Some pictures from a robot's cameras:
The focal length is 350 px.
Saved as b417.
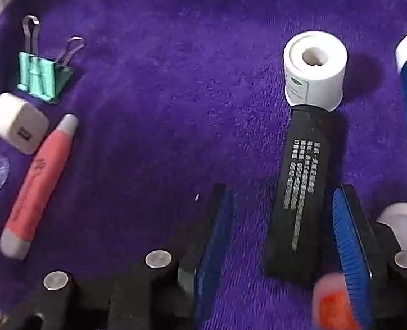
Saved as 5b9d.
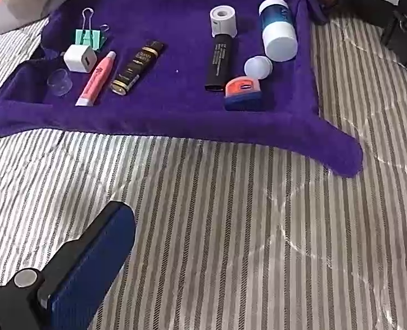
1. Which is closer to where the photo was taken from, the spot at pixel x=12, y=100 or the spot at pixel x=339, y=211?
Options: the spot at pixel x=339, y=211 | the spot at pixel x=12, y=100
the spot at pixel x=339, y=211
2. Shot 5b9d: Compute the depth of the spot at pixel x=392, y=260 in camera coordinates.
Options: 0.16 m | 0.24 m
0.24 m
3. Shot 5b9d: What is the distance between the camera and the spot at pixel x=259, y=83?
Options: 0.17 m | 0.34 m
0.34 m
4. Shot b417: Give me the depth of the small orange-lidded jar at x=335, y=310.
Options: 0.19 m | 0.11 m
0.11 m
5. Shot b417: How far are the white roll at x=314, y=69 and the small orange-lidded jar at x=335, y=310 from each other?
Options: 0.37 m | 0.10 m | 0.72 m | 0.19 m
0.10 m
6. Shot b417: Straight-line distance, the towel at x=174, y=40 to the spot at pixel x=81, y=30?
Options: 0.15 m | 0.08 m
0.08 m
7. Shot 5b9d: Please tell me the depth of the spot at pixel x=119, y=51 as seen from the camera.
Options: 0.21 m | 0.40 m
0.40 m
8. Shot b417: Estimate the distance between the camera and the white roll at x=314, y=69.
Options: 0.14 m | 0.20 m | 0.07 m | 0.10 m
0.14 m
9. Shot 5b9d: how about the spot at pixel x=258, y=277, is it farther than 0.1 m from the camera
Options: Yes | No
Yes
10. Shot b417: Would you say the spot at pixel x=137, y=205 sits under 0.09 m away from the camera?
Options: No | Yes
No
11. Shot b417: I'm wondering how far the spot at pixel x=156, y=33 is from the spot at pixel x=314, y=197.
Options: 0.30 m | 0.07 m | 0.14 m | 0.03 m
0.14 m
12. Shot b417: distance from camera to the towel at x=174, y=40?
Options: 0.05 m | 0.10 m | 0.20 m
0.20 m
